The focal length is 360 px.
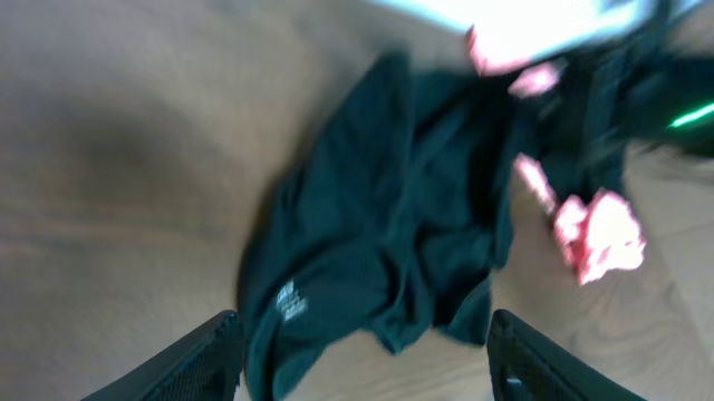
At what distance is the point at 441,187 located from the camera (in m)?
0.465

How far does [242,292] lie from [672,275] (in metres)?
0.890

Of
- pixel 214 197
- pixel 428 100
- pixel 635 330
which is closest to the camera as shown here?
pixel 214 197

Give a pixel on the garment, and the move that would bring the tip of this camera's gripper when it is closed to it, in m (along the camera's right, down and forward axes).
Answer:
(379, 233), offset (0.021, -0.001, 0.275)

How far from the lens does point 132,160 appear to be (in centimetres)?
27.8

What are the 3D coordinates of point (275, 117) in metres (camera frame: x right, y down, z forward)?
(-0.086, -0.085, 0.369)

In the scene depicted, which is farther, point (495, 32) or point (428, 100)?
point (495, 32)

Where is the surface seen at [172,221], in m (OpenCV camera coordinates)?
(-0.145, 0.015, 0.279)

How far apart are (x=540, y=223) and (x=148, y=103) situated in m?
0.554

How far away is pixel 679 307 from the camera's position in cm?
74.6

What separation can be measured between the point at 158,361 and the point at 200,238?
0.236m

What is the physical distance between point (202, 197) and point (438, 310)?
25.4 cm

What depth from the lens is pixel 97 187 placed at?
0.849ft

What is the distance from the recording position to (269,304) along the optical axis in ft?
0.926

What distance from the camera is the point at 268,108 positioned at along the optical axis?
368 millimetres

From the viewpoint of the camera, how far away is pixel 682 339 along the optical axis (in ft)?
2.316

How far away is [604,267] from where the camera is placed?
56.2 cm

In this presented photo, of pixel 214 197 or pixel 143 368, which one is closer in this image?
pixel 143 368
